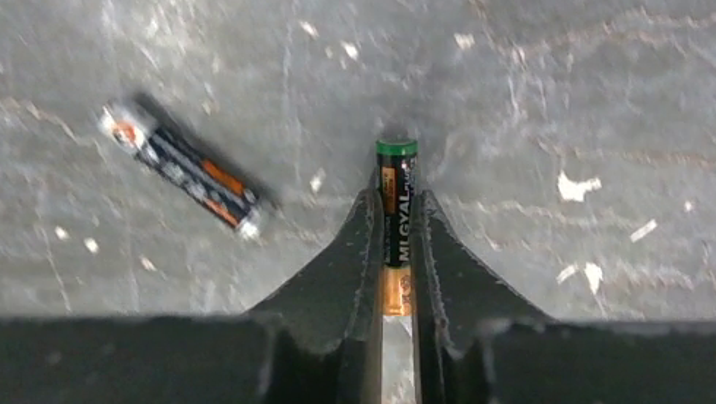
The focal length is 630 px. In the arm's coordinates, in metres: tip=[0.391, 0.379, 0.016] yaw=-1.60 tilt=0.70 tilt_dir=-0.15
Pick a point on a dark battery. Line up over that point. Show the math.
Dark battery: at (157, 147)
Where the gripper would land: (397, 196)
Offset right in the picture ≈ -0.053 m
Offset up in the picture ≈ 0.015 m
Picture right, in the arm's axes = (cos(yaw), sin(yaw)) = (cos(-1.60), sin(-1.60)) = (-0.029, -1.000)
Picture up, in the arm's axes = (-sin(yaw), cos(yaw)) = (1.000, -0.029)
Move = offset right × picture right + offset up × picture up = -0.053 × (-0.029, -1.000) + 0.015 × (1.000, -0.029) = (0.017, 0.053) m
Goal = tip + move = (0.391, 0.379) + (0.017, 0.053) = (0.408, 0.432) m
Length of the move = √(0.017² + 0.053²) = 0.056 m
Lined up before moving (within 0.02 m)? 0.056 ≥ 0.02, so no
